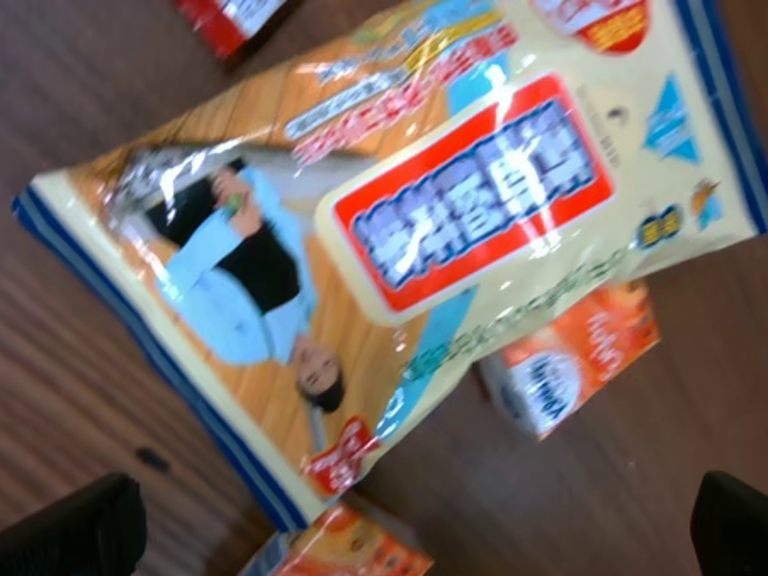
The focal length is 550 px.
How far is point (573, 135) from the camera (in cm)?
16.9
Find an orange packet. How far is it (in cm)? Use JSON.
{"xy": [347, 566], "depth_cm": 20.1}
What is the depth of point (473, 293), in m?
0.177
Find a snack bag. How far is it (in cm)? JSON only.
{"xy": [495, 155], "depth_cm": 16.9}
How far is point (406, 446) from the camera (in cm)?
23.3
